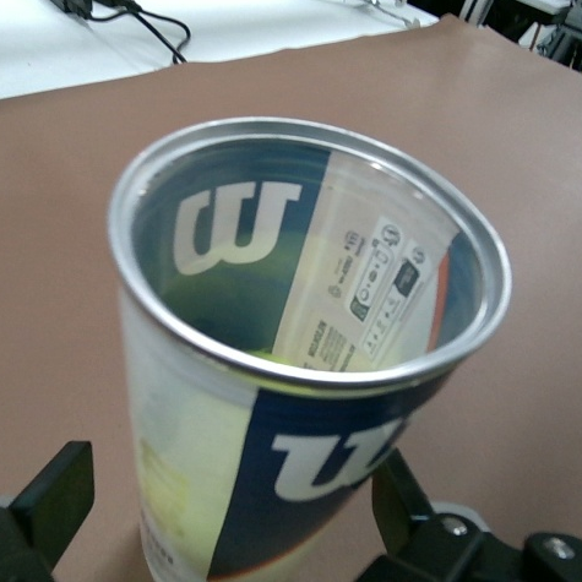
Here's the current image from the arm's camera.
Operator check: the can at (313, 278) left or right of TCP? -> right
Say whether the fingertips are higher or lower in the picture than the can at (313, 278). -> lower
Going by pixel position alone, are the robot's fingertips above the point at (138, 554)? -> yes
